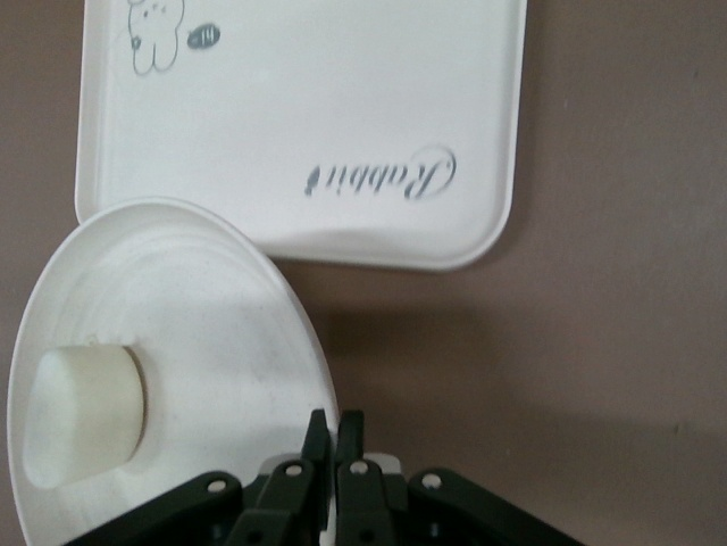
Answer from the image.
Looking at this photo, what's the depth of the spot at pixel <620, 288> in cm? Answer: Around 19.0 centimetres
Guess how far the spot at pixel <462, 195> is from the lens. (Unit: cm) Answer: Around 21.4 centimetres
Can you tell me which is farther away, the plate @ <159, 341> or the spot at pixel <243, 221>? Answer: The spot at pixel <243, 221>
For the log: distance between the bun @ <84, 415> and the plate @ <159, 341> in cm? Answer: Around 4.2 centimetres
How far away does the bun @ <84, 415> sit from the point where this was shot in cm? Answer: Around 18.8 centimetres
